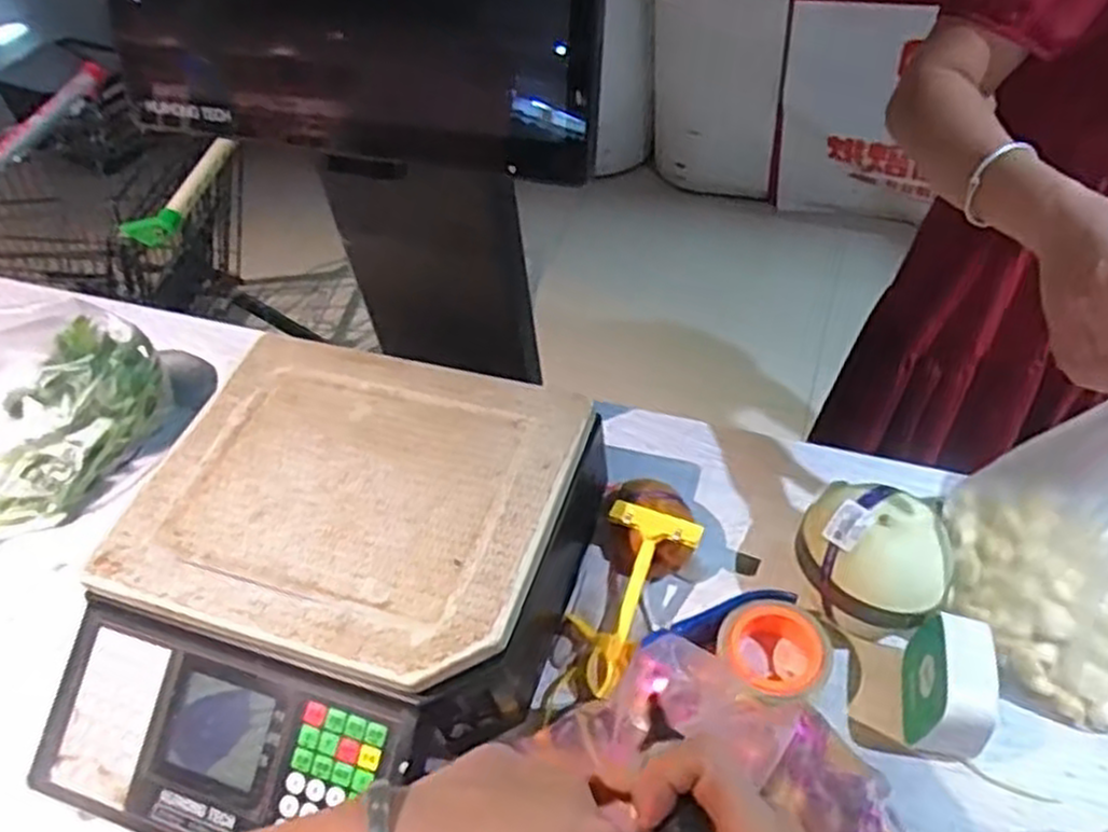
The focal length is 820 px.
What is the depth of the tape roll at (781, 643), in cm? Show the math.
Opposite edges: (715, 649), (834, 649)
True size ~ 10.1 cm
Apparent size = 834 - 715 = 119 px
Depth = focal length * true size / apparent size = 820 * 10.1 / 119 = 69.6 cm
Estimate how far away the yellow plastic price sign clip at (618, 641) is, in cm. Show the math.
Opposite edges: (693, 520), (590, 695)
True size ~ 17.8 cm
Apparent size = sqrt((693 - 590)**2 + (695 - 520)**2) = 203 px
Depth = focal length * true size / apparent size = 820 * 17.8 / 203 = 71.9 cm
